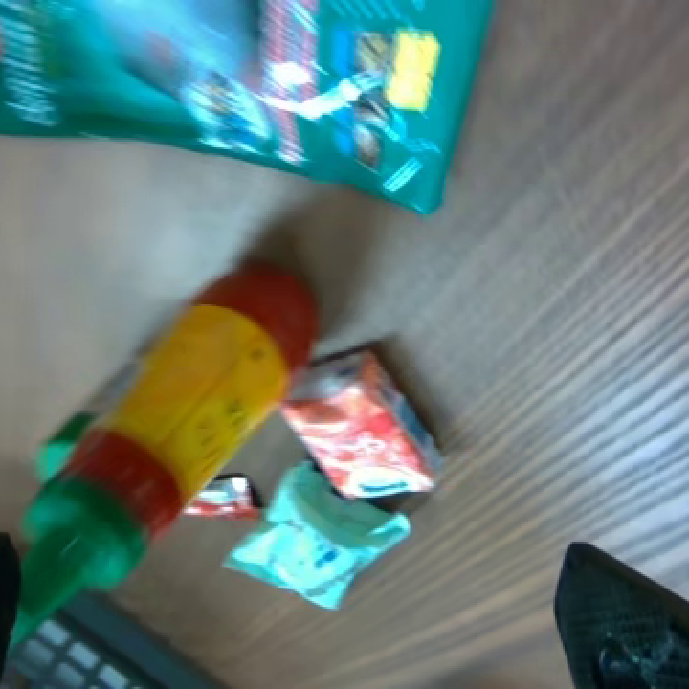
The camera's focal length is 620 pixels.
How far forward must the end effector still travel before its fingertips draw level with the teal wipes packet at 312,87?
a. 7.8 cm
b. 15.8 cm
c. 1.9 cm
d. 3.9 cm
b
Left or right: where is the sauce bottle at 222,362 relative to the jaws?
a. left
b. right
a
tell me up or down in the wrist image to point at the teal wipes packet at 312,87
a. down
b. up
b
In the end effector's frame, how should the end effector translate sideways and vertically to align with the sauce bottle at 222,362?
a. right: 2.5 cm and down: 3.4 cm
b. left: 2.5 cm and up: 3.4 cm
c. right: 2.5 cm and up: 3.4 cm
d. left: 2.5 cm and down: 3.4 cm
d
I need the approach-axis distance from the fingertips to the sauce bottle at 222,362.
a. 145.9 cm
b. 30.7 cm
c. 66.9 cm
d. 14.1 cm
d
